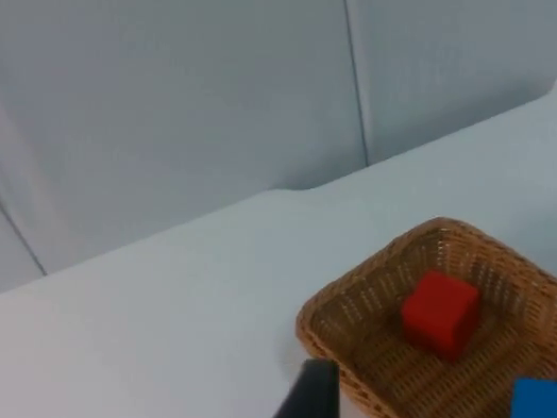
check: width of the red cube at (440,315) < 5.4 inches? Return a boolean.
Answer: True
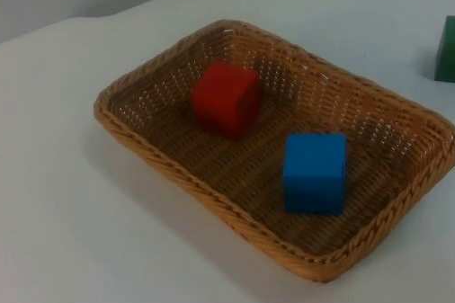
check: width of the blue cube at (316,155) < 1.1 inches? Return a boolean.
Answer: False
